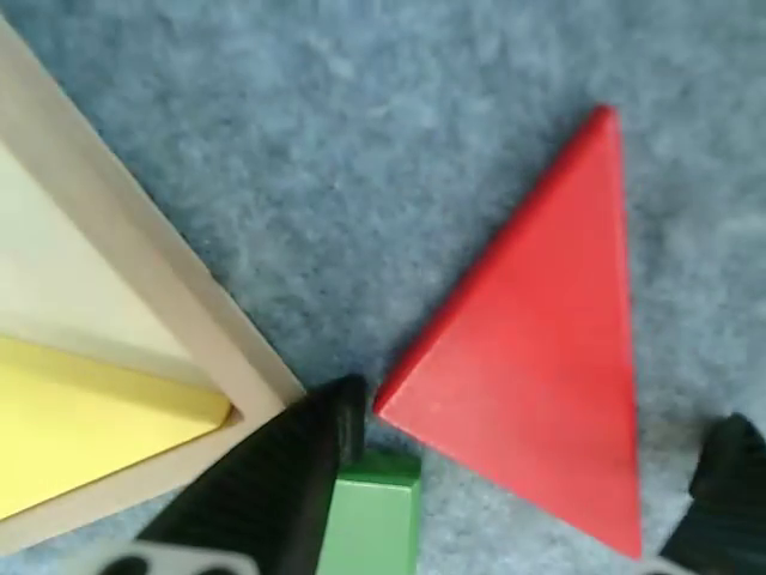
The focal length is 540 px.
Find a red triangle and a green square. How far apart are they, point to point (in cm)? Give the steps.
Red triangle: at (515, 382), depth: about 10.0 cm
Green square: at (371, 538), depth: about 12.3 cm
Gap across the image: about 4.8 cm
Depth gap = 12.3 - 10.0 = 2.3 cm
Total distance = sqrt(gap across the image^2 + depth gap^2) = sqrt(4.8^2 + 2.3^2) = 5.3 cm
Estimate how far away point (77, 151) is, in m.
0.089
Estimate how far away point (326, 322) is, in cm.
10.9
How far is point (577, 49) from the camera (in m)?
0.079
